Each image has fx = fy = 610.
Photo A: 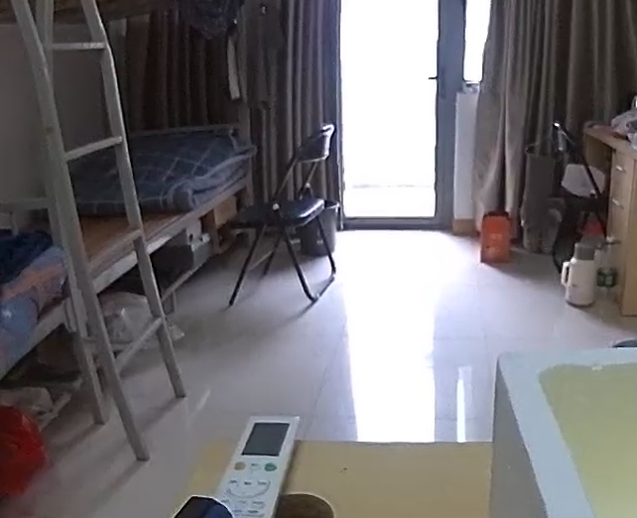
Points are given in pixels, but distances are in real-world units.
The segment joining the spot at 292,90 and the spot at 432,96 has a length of 0.9 m.
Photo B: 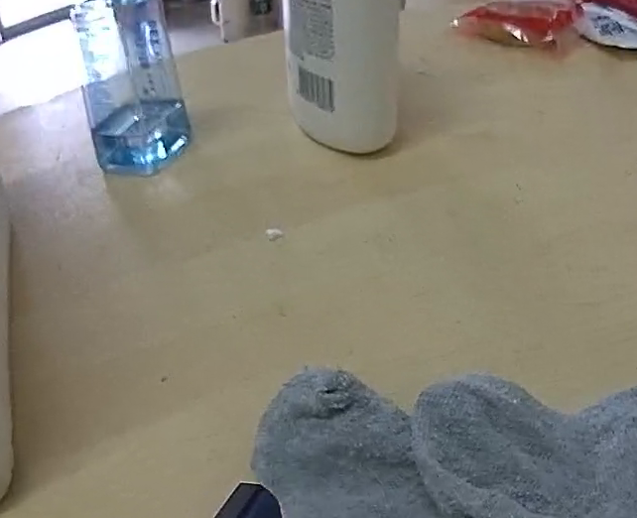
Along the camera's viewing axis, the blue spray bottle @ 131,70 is 0.3 m out.
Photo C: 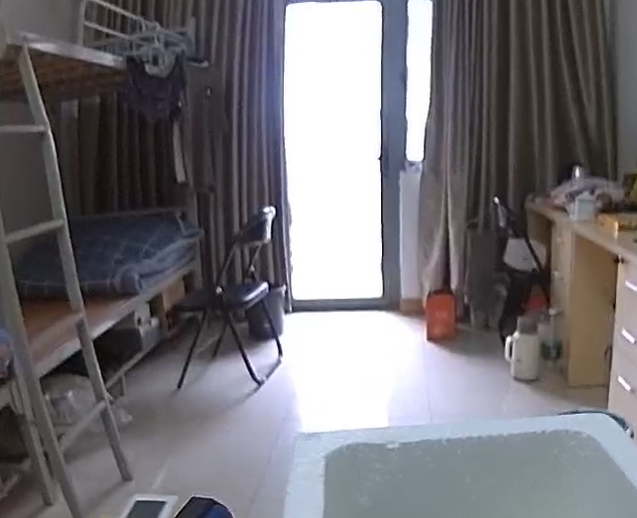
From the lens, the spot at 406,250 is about 3.8 m away.
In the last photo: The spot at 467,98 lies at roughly 3.4 m from the camera.
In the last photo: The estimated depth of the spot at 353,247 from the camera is 3.8 m.
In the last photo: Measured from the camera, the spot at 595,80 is 3.2 m away.
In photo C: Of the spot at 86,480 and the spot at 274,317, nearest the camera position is the spot at 86,480.
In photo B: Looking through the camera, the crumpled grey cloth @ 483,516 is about 0.1 m away.
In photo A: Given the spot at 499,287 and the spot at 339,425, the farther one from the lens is the spot at 499,287.
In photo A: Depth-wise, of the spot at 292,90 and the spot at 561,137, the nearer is the spot at 561,137.
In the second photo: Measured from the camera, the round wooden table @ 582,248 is 0.2 m away.
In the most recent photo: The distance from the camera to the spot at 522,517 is 0.3 m.
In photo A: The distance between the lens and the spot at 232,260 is 3.4 m.
